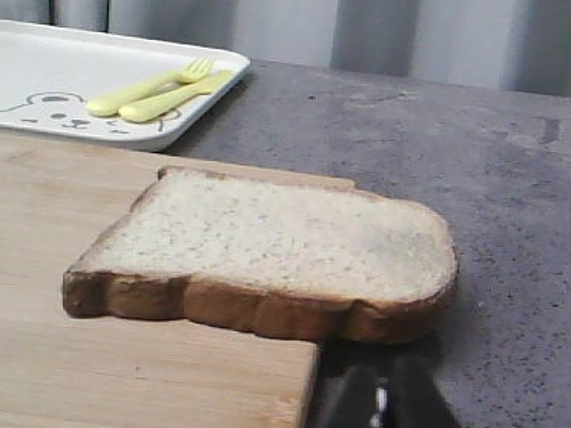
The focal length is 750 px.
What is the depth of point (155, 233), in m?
0.294
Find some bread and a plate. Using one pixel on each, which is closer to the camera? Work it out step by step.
Bread: pixel (269, 260), depth ≈ 28.6 cm
Plate: pixel (6, 72), depth ≈ 57.9 cm
Comparison: 28.6 < 57.9
Closer to the camera: bread
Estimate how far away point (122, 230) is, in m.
0.292
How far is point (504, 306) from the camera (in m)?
0.342
